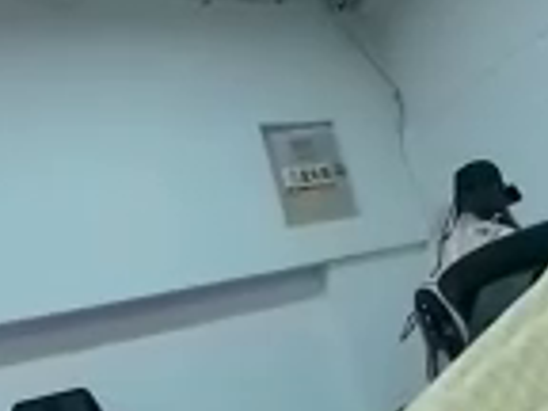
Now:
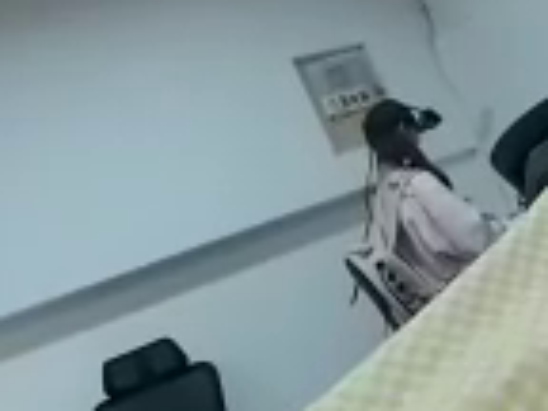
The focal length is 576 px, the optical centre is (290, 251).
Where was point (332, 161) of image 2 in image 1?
[284, 233]
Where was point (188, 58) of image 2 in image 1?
[155, 107]
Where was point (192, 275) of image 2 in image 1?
[122, 327]
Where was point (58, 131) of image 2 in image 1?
[11, 156]
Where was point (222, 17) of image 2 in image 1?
[197, 71]
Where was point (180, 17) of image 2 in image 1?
[155, 64]
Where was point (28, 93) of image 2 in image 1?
out of view
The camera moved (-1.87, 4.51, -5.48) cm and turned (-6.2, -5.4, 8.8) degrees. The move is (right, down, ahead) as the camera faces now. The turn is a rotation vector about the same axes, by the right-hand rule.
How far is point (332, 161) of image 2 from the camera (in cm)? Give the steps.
In image 1: (284, 233)
Lens distortion: small
Corrected for the turn = (284, 233) rotated by (6.2, 5.4, -8.8) degrees = (331, 167)
Disparity in y = 167 - 161 = 6 px, too small to triangulate
Estimated depth ≈ 285.4 cm
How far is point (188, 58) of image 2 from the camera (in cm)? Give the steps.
In image 1: (155, 107)
Lens distortion: too large to triangulate
Estimated depth ≈ 272.3 cm
